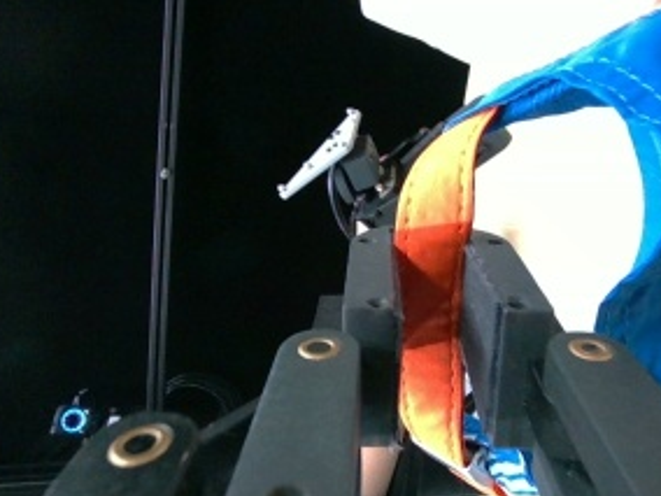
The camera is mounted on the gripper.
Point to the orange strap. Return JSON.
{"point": [431, 248]}

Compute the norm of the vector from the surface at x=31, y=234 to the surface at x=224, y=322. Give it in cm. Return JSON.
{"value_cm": 47.0}

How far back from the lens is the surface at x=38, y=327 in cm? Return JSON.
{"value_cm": 125.8}

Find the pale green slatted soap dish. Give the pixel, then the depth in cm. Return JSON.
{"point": null, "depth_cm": null}

